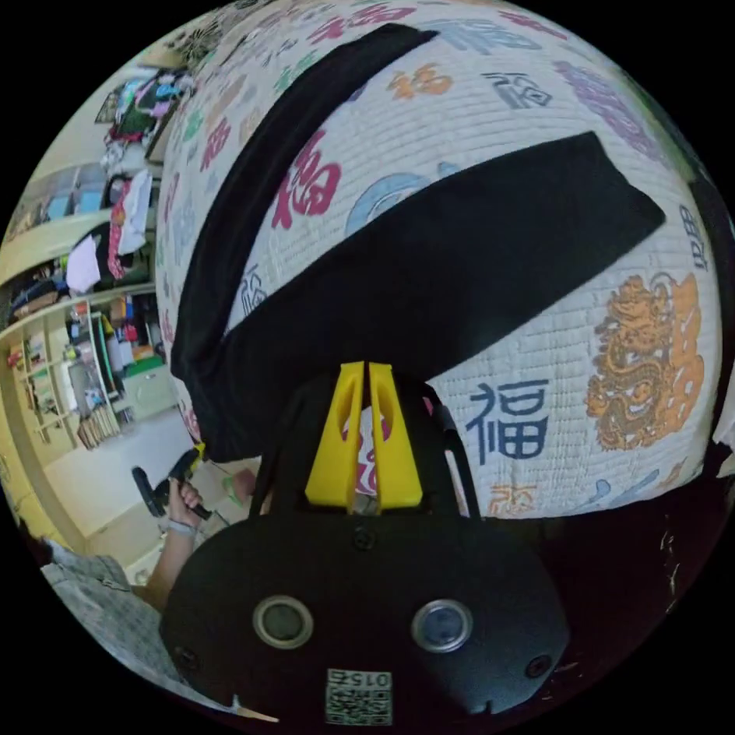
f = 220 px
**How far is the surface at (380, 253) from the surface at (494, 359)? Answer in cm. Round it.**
The straight-line distance between the surface at (380, 253) and the surface at (494, 359) is 10 centimeters.

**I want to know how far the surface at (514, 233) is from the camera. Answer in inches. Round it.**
Relative to the camera, the surface at (514, 233) sits at a depth of 4 inches.

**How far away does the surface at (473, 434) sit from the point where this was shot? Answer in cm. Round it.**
The estimated depth of the surface at (473, 434) from the camera is 14 centimeters.

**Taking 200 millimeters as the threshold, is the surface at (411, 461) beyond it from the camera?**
no

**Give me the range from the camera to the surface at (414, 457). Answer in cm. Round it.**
The surface at (414, 457) is at a depth of 7 centimeters.

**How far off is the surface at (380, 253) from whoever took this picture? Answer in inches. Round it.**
The distance from the camera to the surface at (380, 253) is 5 inches.

